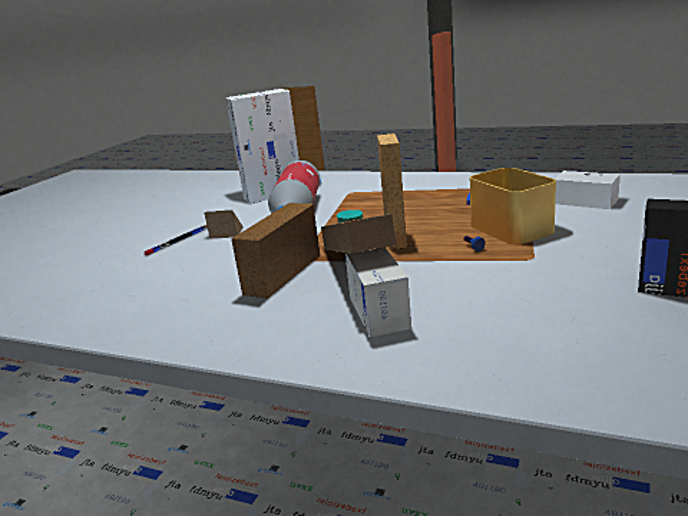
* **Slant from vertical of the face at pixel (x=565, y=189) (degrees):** 0°
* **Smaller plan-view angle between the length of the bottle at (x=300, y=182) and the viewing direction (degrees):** 6°
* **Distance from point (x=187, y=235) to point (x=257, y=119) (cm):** 24.8 centimetres
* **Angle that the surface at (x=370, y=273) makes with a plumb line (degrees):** 90°
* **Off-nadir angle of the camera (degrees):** 67°
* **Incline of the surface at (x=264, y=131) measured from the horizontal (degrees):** 90°
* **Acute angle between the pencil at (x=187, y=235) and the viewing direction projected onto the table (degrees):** 39°
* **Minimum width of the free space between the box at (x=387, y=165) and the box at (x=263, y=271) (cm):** 9.6 centimetres
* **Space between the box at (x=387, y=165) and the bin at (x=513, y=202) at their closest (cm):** 10.1 centimetres
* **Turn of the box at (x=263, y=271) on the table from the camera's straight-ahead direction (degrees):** 29°
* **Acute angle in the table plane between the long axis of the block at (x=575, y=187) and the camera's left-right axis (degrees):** 36°
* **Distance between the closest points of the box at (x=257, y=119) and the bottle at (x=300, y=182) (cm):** 1.6 centimetres
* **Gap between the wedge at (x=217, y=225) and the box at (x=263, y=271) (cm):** 13.9 centimetres
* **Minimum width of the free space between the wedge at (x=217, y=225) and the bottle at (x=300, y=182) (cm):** 5.1 centimetres
